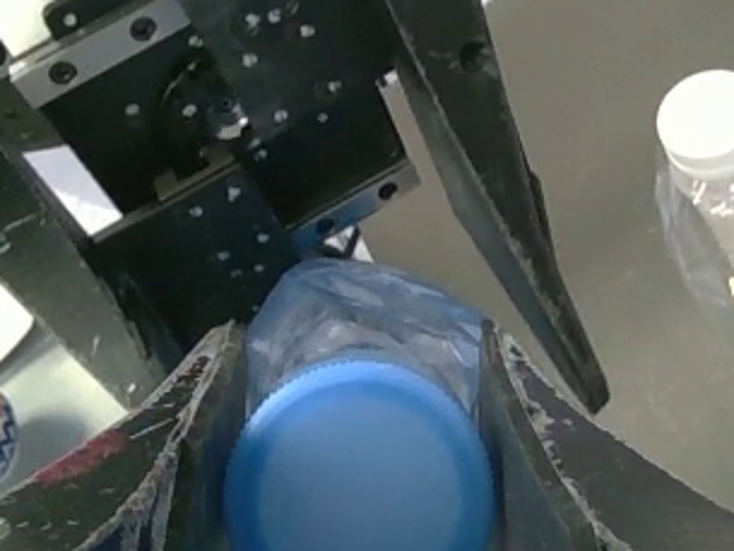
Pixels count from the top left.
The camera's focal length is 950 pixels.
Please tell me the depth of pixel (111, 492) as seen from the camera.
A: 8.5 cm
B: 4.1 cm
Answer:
A: 8.5 cm
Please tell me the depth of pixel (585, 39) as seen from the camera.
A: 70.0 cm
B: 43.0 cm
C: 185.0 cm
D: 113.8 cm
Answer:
A: 70.0 cm
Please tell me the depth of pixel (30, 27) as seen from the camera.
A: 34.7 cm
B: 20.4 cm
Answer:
B: 20.4 cm
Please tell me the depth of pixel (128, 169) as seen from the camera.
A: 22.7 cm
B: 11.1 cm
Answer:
A: 22.7 cm
